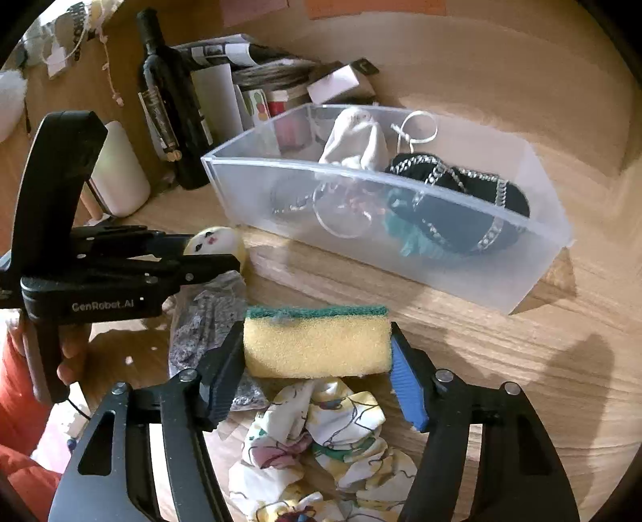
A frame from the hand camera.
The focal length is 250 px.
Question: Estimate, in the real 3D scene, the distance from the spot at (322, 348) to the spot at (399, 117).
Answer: 0.230 metres

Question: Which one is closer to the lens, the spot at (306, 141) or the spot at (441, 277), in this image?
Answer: The spot at (441, 277)

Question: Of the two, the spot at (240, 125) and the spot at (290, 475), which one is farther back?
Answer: The spot at (240, 125)

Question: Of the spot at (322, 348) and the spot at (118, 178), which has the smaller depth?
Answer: The spot at (322, 348)

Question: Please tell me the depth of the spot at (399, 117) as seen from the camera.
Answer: 0.208 metres

